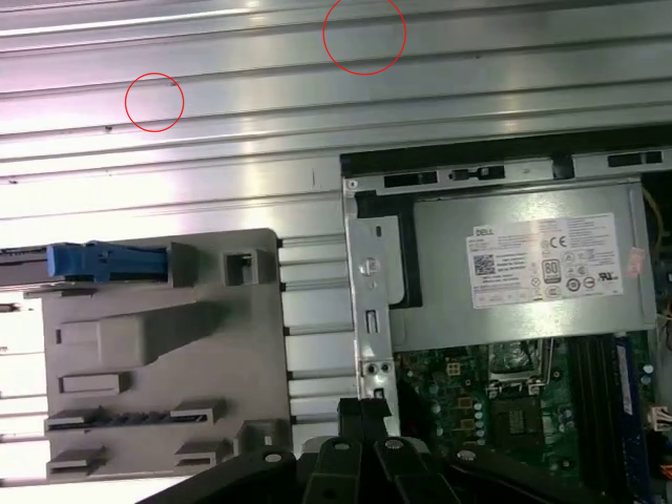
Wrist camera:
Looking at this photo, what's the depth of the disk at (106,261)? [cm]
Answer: 26cm
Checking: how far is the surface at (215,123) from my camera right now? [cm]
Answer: 39cm
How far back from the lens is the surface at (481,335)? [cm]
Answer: 21cm
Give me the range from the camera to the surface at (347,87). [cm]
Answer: 38cm
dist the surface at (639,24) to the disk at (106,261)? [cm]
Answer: 49cm
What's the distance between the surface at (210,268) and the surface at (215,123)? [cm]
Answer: 13cm
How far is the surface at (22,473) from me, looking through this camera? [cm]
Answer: 38cm
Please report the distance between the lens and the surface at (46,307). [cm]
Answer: 38cm
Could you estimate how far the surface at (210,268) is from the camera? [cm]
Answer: 37cm
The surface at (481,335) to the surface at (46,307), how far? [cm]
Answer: 37cm
